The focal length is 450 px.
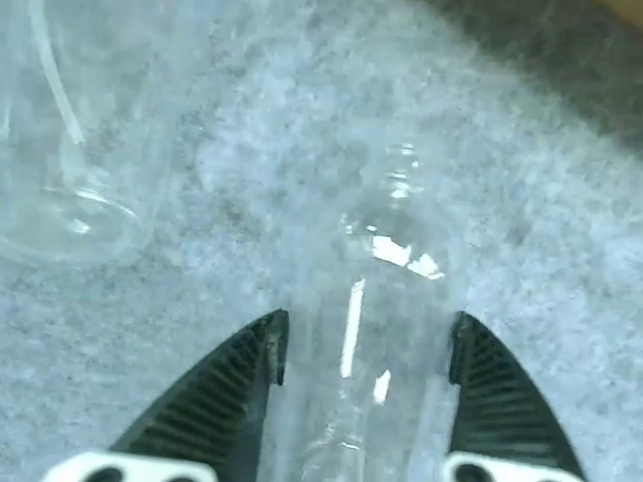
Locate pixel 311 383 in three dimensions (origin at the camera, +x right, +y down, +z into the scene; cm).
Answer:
(-0.6, 4.0, 12.9)

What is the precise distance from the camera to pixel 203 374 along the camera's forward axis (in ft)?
0.322

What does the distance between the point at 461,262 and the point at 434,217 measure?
0.050 ft

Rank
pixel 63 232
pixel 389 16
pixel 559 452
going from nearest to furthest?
pixel 559 452, pixel 389 16, pixel 63 232

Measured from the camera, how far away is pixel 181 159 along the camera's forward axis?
0.377 ft

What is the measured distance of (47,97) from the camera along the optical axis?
0.362 ft

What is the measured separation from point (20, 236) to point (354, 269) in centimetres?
9.2

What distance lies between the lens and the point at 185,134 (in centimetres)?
11.3

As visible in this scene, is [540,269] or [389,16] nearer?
[389,16]

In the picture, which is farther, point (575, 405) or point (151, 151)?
point (575, 405)

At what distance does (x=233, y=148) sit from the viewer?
114 millimetres

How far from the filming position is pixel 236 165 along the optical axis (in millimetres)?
115

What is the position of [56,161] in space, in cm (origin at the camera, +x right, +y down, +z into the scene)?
(-7.0, -2.1, 11.6)

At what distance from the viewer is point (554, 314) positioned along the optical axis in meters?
0.129

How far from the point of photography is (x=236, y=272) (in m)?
0.127

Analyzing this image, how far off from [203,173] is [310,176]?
2.8cm

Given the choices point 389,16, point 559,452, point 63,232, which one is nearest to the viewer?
point 559,452

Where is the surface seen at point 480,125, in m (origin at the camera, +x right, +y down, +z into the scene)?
(0.036, -0.028, 0.110)

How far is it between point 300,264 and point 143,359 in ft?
0.197

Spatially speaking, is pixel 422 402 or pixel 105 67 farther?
pixel 422 402

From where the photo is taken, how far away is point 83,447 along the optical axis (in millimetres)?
155

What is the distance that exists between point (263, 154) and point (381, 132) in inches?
1.17

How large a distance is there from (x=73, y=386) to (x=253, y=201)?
0.088 metres
